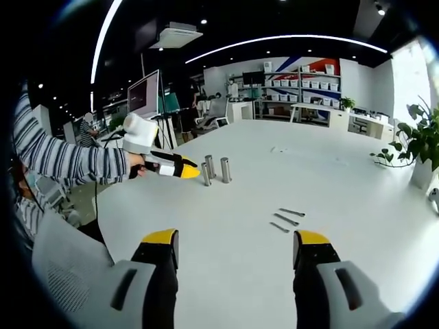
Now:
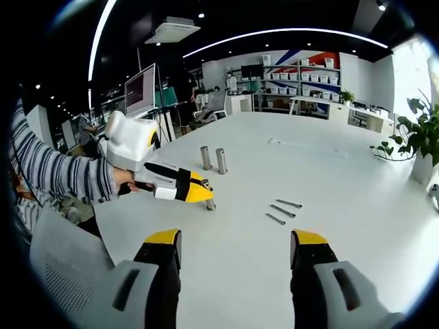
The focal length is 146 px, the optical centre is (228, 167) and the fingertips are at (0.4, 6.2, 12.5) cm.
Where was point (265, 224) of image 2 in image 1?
[268, 232]
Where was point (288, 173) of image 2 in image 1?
[290, 182]
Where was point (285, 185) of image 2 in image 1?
[288, 194]
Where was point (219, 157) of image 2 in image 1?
[224, 166]
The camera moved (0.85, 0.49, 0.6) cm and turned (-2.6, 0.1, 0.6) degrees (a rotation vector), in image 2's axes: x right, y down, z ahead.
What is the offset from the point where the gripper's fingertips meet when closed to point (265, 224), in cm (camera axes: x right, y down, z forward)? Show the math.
Same point in image 1: (268, 232)
Lens distortion: small
Corrected for the turn = (268, 232) rotated by (2.6, -0.1, -0.6) degrees = (268, 224)
Disparity in x = 268 − 265 = 3 px, too small to triangulate
Depth ≈ 22.7 cm
Right of the camera ≈ 6.2 cm
Down from the camera ≈ 9.5 cm
From the fingertips = (right, down, depth) − fingertips = (6.2, 9.5, 22.7) − (0.4, 6.2, 12.5) = (5.8, 3.3, 10.2) cm
Is that point where the fingertips would close? no
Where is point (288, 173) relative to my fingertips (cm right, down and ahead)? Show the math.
Same point in image 1: (290, 182)
Lens distortion: small
Corrected for the turn = (290, 182) rotated by (2.6, -0.1, -0.6) degrees = (290, 175)
Disparity in x = 290 − 288 = 2 px, too small to triangulate
Depth ≈ 34.2 cm
Right of the camera ≈ 15.0 cm
Down from the camera ≈ 1.5 cm
From the fingertips = (right, down, depth) − fingertips = (15.0, 1.5, 34.2) − (0.4, 6.2, 12.5) = (14.6, -4.7, 21.7) cm
Is that point where the fingertips would close? no
